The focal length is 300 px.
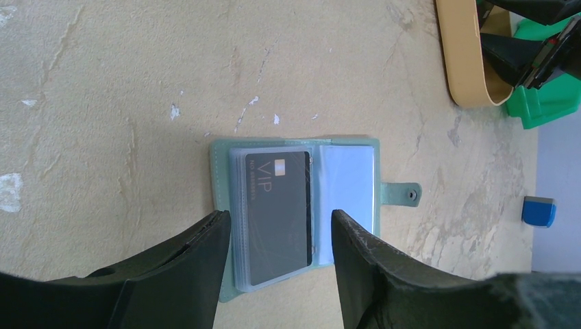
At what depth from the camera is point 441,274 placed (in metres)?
0.072

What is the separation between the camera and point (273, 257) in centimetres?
19.9

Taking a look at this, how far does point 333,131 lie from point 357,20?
0.343 feet

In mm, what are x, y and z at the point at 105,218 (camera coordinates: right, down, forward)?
(-99, 27, 153)

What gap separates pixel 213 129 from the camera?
7.33 inches

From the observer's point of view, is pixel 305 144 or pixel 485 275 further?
pixel 485 275

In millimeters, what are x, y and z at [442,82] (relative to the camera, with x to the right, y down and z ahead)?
(179, -102, 353)

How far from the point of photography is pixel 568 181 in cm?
55.6

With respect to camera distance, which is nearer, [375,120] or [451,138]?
[375,120]

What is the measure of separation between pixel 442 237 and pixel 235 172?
11.74 inches

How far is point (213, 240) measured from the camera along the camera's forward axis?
0.115 meters

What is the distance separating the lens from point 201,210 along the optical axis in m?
0.183

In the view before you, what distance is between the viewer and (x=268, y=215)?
19.5cm

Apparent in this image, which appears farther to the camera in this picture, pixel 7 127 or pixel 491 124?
pixel 491 124

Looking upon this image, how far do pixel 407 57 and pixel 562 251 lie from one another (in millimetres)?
554

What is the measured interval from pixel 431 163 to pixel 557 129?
16.70 inches

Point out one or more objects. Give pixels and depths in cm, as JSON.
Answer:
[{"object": "black credit card", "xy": [277, 219], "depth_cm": 20.0}]

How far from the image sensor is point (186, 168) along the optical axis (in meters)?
0.177
